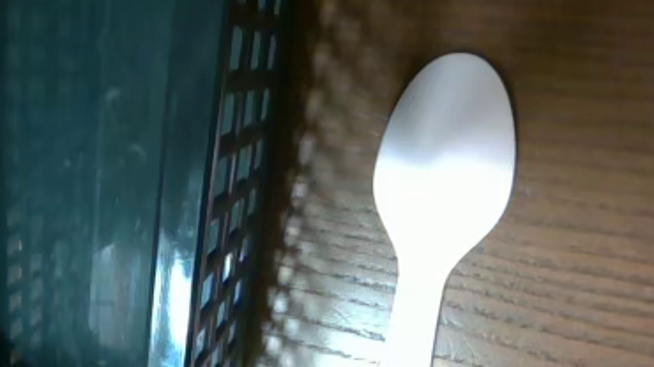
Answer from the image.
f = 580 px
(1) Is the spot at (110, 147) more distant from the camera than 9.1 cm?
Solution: Yes
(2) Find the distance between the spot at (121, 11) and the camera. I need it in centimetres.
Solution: 16.0
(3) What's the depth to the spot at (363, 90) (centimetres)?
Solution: 15.7
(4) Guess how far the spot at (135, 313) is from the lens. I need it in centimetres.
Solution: 17.6
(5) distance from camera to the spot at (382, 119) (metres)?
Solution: 0.157
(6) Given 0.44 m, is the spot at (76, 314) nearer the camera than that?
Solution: Yes
